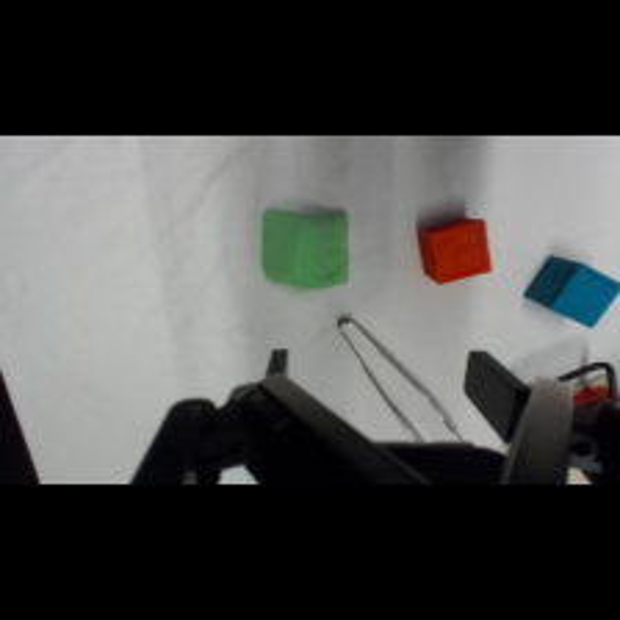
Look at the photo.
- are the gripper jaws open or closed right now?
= The jaws are open, with a wide gap between them.
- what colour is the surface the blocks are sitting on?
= white or light grey
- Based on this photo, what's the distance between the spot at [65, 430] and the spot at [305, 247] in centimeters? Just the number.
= 43.6
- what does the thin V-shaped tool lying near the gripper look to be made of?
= shiny metal
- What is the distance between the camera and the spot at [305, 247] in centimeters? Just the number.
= 35.6
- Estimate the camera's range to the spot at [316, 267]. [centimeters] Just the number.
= 37.1
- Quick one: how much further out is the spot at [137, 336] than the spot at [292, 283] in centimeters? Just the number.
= 5.8
